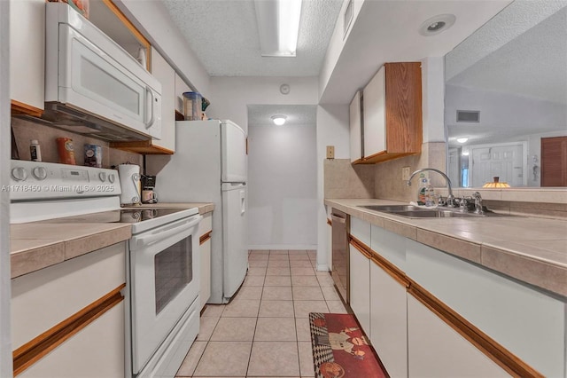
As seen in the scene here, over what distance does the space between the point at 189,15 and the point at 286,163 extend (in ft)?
8.02

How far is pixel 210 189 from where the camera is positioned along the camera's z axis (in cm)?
207

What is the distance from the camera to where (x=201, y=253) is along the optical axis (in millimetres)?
1846

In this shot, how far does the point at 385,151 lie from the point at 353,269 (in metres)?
0.94

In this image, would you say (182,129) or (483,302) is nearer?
(483,302)

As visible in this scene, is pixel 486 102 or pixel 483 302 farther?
pixel 486 102

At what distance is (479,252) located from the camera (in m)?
0.58

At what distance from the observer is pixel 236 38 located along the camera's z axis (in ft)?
7.23

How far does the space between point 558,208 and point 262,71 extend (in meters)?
2.69

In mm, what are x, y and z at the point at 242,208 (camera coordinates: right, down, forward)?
(-416, 193, 2467)

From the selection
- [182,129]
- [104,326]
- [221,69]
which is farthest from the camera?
[221,69]

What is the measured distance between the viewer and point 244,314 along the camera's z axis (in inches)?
75.8

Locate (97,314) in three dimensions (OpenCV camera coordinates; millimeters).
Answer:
(-600, 405, 789)

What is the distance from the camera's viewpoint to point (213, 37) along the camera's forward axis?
219 centimetres

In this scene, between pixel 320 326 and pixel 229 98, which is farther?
pixel 229 98

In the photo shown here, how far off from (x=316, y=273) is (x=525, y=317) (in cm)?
248

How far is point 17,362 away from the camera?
0.54m

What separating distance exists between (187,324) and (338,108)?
2.65 metres

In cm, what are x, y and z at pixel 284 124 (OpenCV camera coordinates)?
(2, -105, 398)

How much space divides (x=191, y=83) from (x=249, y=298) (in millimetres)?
2098

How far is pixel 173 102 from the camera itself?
2.03 m

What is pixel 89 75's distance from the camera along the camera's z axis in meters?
1.05

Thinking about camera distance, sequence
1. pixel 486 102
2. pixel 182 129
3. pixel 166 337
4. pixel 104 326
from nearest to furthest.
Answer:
pixel 104 326 → pixel 166 337 → pixel 486 102 → pixel 182 129
